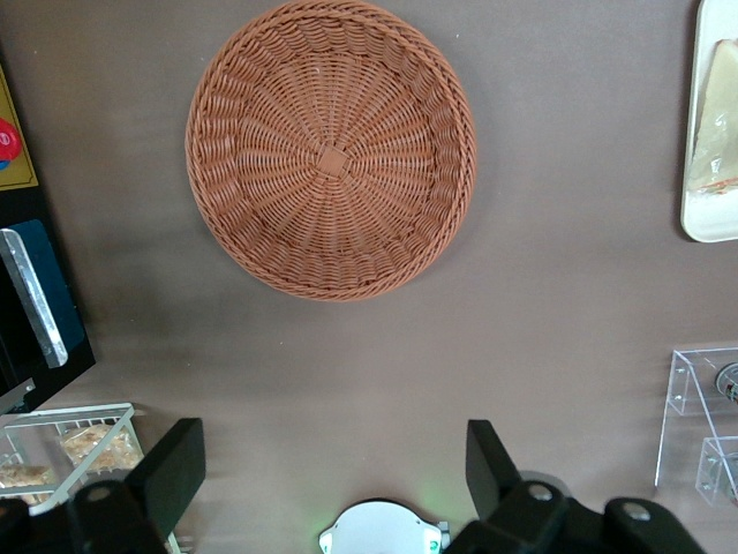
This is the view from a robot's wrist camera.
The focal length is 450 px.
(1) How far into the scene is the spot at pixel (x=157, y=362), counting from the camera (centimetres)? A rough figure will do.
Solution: 61 cm
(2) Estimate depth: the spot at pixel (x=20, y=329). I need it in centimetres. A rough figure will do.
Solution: 45 cm
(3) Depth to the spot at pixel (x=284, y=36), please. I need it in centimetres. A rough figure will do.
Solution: 42 cm
